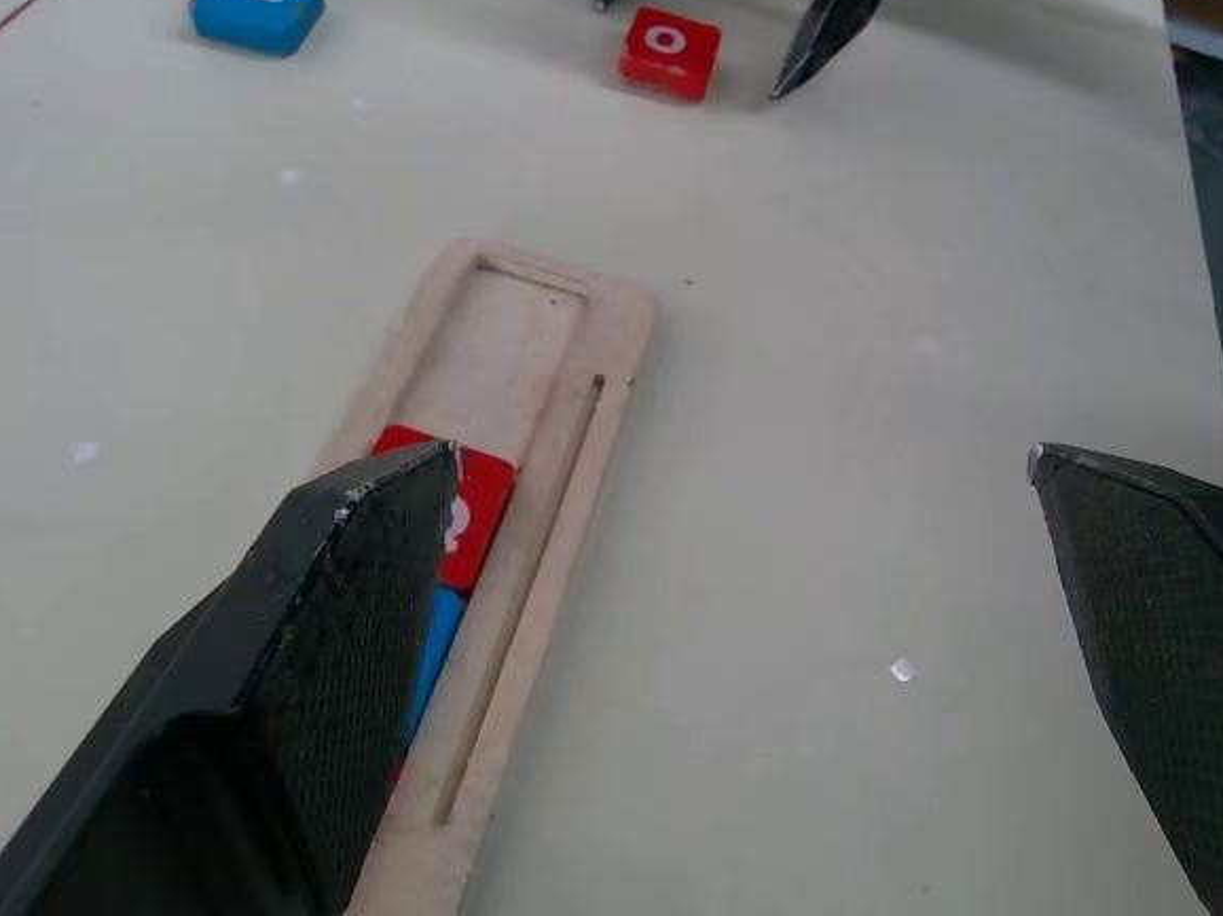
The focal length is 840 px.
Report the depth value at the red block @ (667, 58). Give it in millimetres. 269 millimetres.
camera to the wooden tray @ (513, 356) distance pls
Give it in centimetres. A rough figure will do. 20 centimetres.
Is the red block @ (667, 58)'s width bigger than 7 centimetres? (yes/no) No.
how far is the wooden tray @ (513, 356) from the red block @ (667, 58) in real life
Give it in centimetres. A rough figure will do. 13 centimetres.
